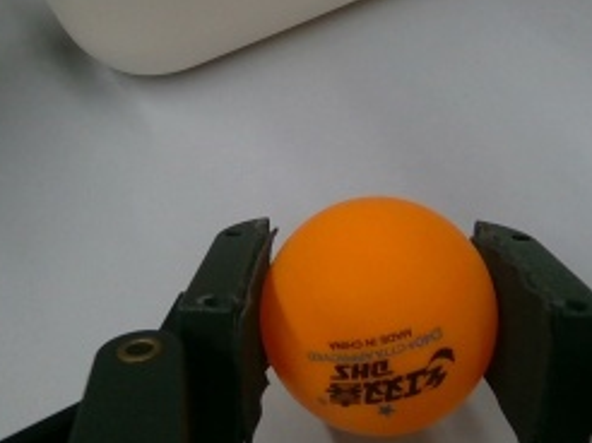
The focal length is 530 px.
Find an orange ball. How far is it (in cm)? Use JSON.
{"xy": [379, 304], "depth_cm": 6.5}
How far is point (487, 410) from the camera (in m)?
0.118
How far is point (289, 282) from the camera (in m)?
0.071
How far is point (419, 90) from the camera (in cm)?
17.3
